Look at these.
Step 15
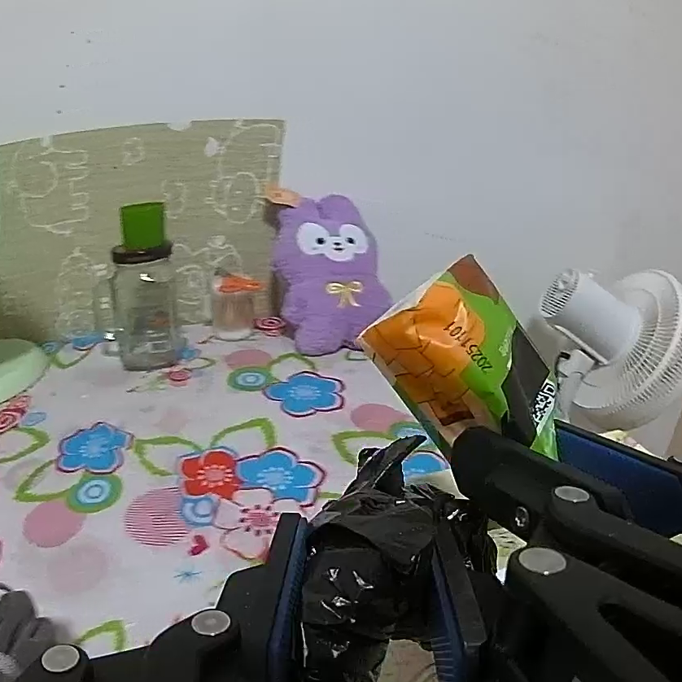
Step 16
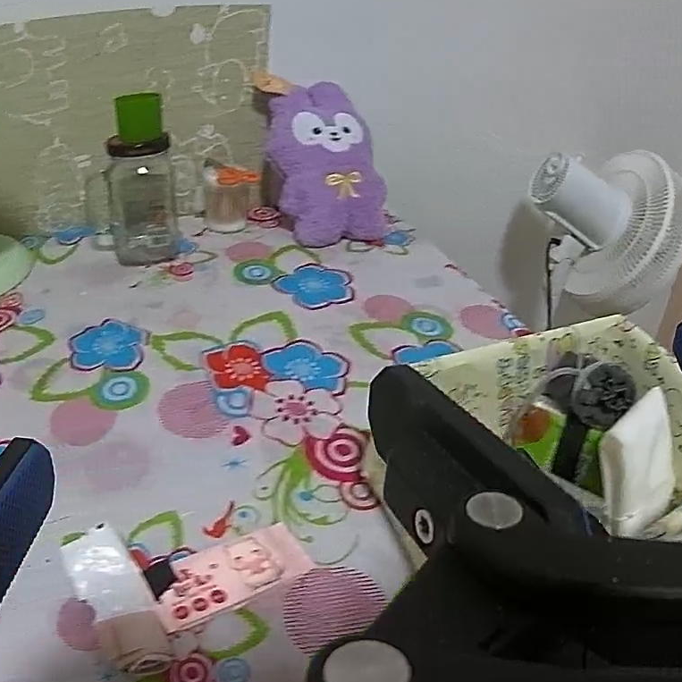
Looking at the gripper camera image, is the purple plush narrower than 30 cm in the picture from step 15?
yes
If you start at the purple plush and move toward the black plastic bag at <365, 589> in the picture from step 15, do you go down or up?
down
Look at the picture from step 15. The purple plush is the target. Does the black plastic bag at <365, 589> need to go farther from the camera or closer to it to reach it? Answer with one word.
farther
